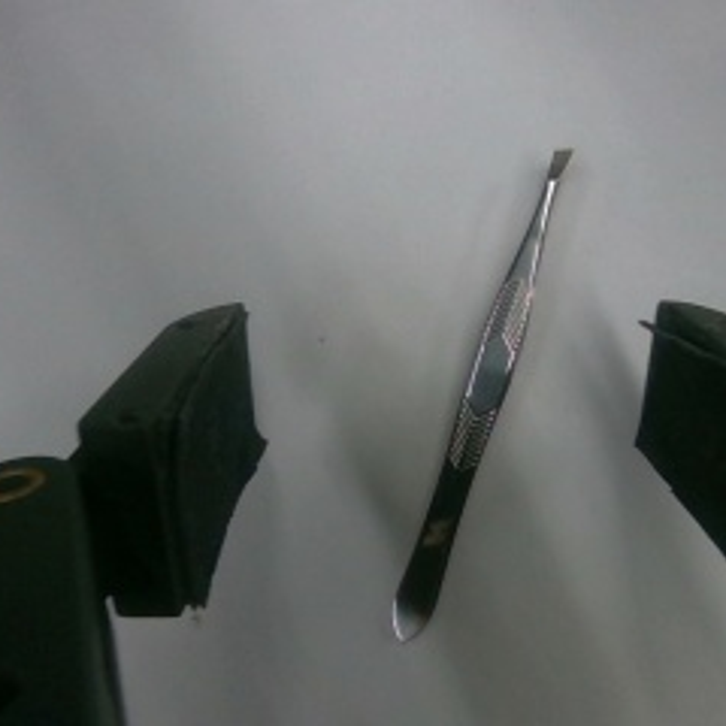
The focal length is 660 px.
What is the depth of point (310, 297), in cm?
11.9
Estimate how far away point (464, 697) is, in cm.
11.0
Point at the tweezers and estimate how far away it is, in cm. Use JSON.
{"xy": [512, 310], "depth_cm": 11.5}
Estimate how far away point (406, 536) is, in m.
0.113
